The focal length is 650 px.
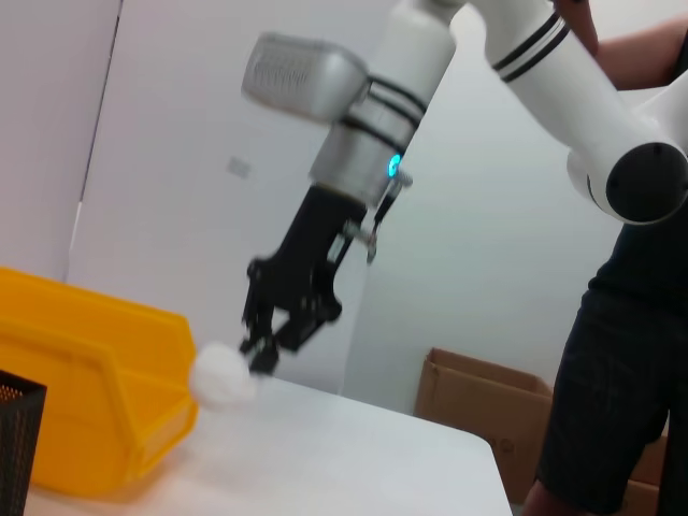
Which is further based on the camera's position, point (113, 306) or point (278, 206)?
point (278, 206)

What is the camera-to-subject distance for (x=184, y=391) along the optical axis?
574 millimetres

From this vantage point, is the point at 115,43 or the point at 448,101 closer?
the point at 115,43

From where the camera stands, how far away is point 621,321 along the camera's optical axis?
1.183 metres

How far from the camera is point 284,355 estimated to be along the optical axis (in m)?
0.888

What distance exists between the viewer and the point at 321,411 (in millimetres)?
772

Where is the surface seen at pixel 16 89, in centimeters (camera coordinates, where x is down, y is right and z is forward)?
(-18.0, -33.6, 69.4)

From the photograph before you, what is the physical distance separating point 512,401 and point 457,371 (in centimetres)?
22.4

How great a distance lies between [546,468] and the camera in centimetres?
127.8

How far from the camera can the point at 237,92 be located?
0.846 meters

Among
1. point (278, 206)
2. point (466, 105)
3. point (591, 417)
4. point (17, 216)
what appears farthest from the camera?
point (466, 105)

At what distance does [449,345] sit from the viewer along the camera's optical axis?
9.152 ft

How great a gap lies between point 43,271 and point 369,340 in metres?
2.060

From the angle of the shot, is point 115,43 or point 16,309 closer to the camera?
point 16,309

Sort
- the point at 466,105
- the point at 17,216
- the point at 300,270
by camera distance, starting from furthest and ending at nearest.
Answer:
the point at 466,105 → the point at 17,216 → the point at 300,270

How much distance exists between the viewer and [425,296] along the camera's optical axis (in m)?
2.763

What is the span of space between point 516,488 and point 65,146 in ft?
7.232

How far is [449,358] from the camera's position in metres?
2.757

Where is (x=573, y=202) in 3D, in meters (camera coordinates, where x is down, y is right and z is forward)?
(-0.238, 0.965, 2.690)

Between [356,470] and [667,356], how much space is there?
737mm

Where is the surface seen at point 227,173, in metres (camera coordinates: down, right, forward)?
(-0.115, -0.144, 0.861)

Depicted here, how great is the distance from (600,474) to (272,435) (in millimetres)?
790

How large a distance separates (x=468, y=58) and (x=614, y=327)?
168.9 centimetres
